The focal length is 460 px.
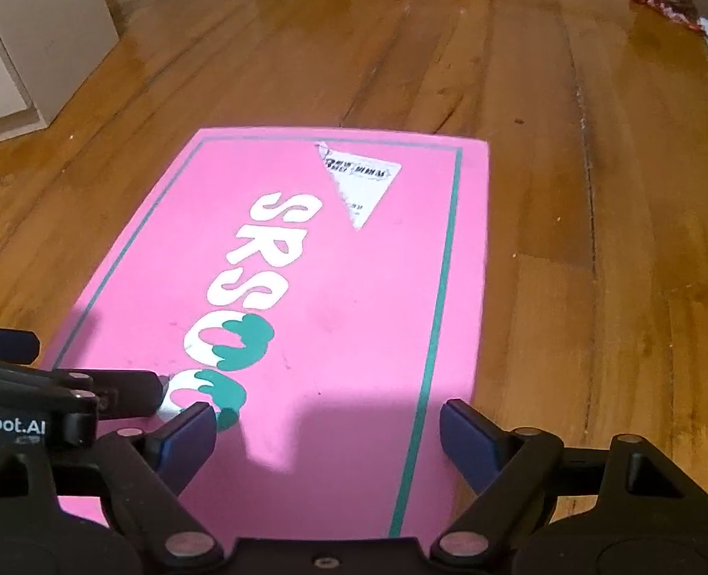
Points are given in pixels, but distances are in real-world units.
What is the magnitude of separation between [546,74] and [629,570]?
0.52 metres

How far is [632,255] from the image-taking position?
29.9cm

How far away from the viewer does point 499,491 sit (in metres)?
0.07

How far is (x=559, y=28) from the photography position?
531 mm

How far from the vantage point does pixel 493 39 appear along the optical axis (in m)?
0.51

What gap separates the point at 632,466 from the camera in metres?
0.08

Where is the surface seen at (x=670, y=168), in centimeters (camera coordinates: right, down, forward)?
(29.8, -11.4, 35.3)

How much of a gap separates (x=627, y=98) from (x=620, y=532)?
51.5cm

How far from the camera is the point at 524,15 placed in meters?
0.56

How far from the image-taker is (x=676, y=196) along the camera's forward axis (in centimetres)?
33.1

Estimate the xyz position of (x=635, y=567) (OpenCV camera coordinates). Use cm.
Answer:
(3.9, 3.7, 4.6)

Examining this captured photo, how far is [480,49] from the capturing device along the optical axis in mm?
491

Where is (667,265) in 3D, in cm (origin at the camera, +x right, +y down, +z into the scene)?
(23.6, -1.9, 29.2)

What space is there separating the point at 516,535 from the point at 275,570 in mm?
37

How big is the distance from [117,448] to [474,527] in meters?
0.07

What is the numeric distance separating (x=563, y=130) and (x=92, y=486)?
0.44 m

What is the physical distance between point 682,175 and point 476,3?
0.41m

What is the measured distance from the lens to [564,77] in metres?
0.45
